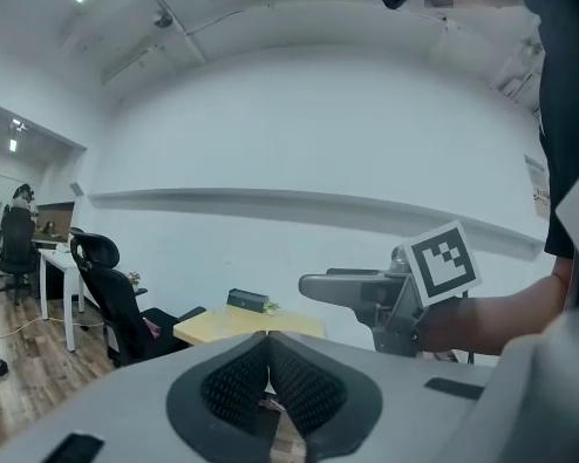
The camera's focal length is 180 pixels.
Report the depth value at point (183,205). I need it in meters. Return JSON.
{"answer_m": 1.334}
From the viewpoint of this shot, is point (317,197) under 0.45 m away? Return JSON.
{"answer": false}
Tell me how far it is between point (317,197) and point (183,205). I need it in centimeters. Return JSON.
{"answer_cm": 108.5}
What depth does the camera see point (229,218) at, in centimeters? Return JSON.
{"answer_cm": 126.0}
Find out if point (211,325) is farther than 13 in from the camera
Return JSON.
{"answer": true}
